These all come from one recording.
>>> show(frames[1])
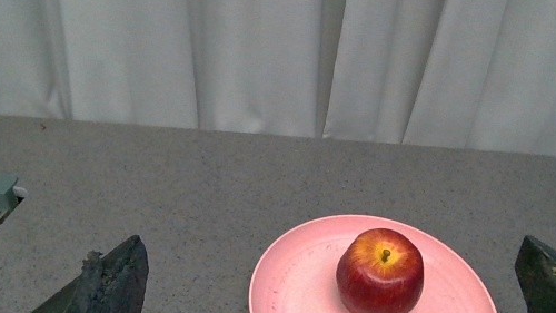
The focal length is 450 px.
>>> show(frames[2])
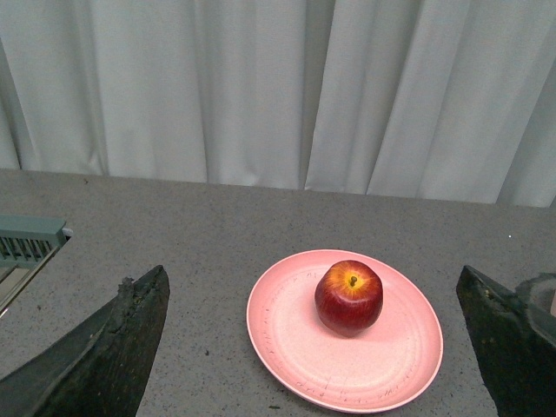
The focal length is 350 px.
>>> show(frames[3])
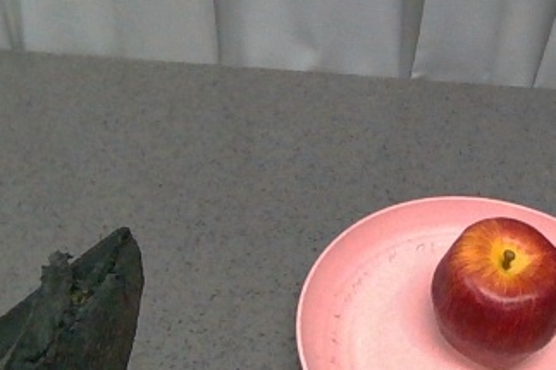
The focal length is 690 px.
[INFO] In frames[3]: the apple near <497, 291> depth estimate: 15 inches
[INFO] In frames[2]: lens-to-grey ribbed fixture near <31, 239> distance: 23 inches
